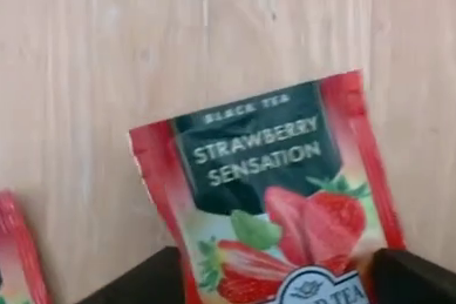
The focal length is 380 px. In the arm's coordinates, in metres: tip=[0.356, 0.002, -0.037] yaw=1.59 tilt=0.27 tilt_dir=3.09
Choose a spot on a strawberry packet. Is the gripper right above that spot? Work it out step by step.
Strawberry packet: pixel (260, 166)
Spot straight below the gripper: (280, 252)
Error right in the image ≈ -0.007 m
Error up in the image ≈ 0.025 m
Image right, in the arm's axes = (cos(yaw), sin(yaw)) = (cos(1.59), sin(1.59)) = (-0.019, 1.000)
Image up, in the arm's axes = (-sin(yaw), cos(yaw)) = (-1.000, -0.019)
Move = error right × image right + error up × image up = -0.007 × (-0.019, 1.000) + 0.025 × (-1.000, -0.019) = (-0.025, -0.007) m
Target = tip + move = (0.356, 0.002) + (-0.025, -0.007) = (0.331, -0.005) m
Length of the move = √((-0.025)² + (-0.007)²) = 0.026 m
Lined up (within 0.02 m)? 0.026 ≥ 0.02, so no
